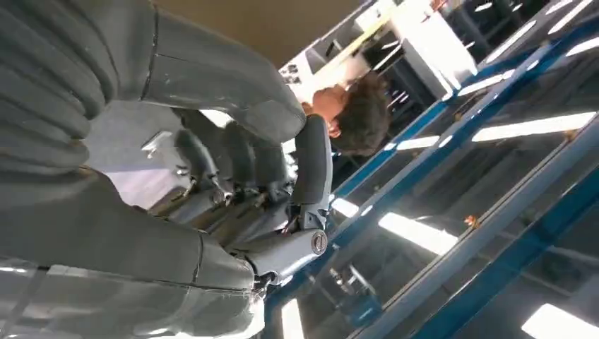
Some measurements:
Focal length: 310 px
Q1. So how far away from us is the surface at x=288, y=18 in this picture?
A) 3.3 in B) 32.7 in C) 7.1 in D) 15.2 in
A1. D)

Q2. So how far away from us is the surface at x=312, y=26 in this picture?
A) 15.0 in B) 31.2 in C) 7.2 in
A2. A)

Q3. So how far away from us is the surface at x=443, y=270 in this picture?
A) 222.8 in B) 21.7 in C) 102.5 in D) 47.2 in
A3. C)

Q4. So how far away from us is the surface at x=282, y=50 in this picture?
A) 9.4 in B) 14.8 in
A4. B)

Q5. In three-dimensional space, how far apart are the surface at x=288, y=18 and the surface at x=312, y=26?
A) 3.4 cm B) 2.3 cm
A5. A)

